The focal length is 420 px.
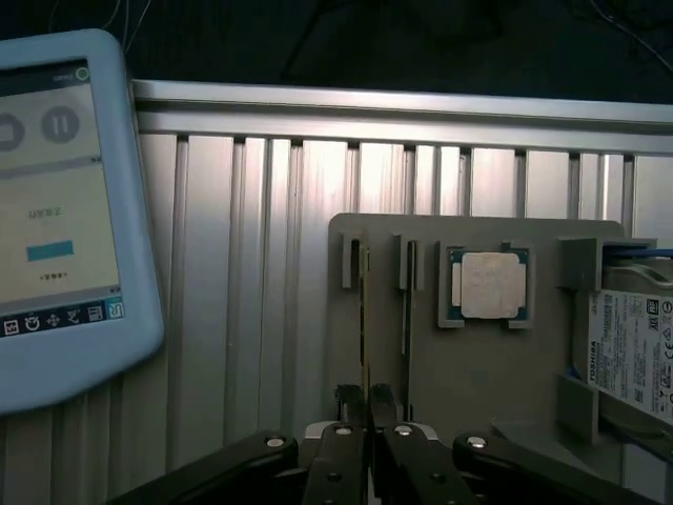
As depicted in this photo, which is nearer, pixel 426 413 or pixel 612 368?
pixel 612 368

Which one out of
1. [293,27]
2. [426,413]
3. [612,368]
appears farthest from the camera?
[293,27]

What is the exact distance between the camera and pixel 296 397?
0.286 m

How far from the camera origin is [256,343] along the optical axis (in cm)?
28.7

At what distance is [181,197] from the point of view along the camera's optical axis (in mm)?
289

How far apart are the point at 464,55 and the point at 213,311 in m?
1.103

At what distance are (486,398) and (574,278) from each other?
100 mm

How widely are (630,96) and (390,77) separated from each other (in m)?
0.677

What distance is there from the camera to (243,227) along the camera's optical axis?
0.947 feet

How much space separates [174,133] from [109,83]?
0.158 ft

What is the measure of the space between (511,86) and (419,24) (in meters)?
0.302

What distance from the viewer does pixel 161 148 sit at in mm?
287

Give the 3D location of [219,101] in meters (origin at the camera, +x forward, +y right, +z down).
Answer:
(0.288, -0.081, -0.109)

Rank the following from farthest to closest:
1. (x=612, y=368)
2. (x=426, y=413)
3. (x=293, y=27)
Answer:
1. (x=293, y=27)
2. (x=426, y=413)
3. (x=612, y=368)

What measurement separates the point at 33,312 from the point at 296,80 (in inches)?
38.99

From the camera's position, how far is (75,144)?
10.06 inches

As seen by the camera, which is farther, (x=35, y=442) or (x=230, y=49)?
(x=230, y=49)

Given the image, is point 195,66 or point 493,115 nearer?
point 493,115

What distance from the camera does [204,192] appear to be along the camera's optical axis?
0.287 meters

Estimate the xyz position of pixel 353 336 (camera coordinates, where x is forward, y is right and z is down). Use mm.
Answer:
(283, 13, 54)

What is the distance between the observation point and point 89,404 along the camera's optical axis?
285 mm

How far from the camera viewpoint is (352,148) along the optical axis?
295 millimetres

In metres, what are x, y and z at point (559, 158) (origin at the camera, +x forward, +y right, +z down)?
(0.295, 0.161, -0.071)
